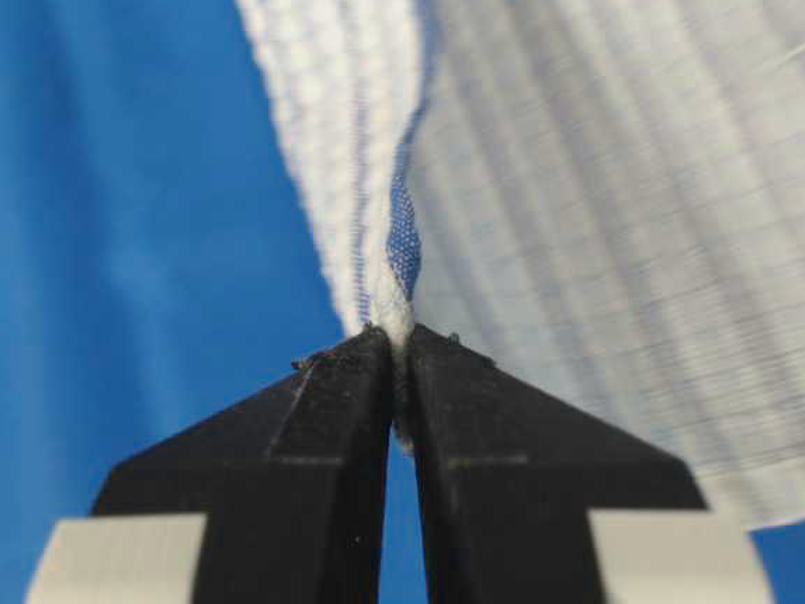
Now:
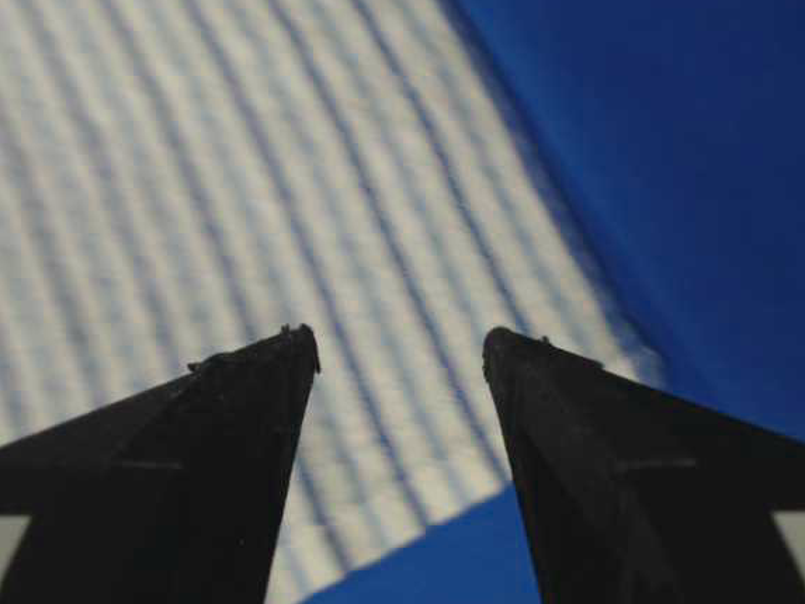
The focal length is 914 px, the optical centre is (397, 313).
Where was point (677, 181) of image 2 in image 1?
out of view
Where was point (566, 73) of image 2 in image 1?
out of view
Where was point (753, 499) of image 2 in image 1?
on the gripper
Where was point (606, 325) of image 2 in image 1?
out of view
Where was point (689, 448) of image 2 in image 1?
on the gripper
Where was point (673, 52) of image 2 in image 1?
out of view
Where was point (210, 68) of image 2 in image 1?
out of view
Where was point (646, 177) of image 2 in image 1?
out of view
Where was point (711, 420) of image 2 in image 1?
on the gripper
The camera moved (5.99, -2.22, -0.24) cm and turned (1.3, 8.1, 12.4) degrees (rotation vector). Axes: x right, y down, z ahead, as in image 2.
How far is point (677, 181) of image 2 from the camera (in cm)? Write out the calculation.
In image 1: out of view, so can't triangulate
Estimated depth ≈ 29.8 cm
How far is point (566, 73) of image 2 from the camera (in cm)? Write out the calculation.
In image 1: out of view, so can't triangulate
Estimated depth ≈ 31.4 cm
